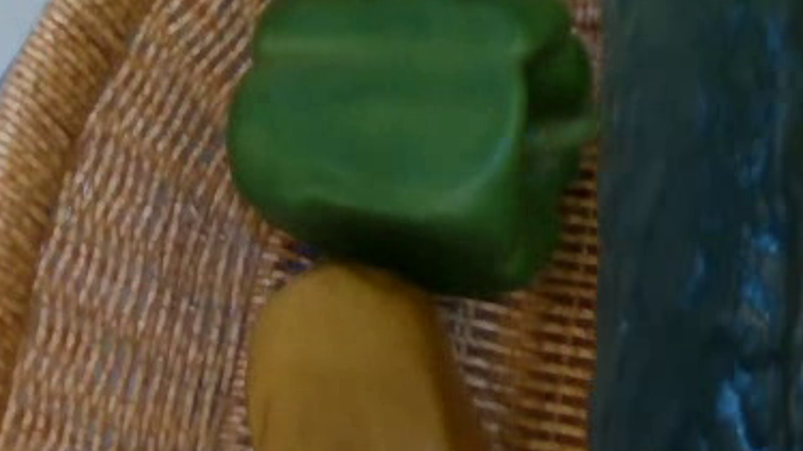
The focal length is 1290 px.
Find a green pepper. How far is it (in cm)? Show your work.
Location: (409, 127)
Edges: (254, 65), (577, 168)
Apparent size = √((577 − 254)² + (168 − 65)²) = 339 px
True size ≈ 8.0 cm
Depth = focal length × true size / apparent size = 1290 × 8.0 / 339 = 30.4 cm
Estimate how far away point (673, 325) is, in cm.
15.3
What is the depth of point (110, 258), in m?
0.330
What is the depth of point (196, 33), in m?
0.328
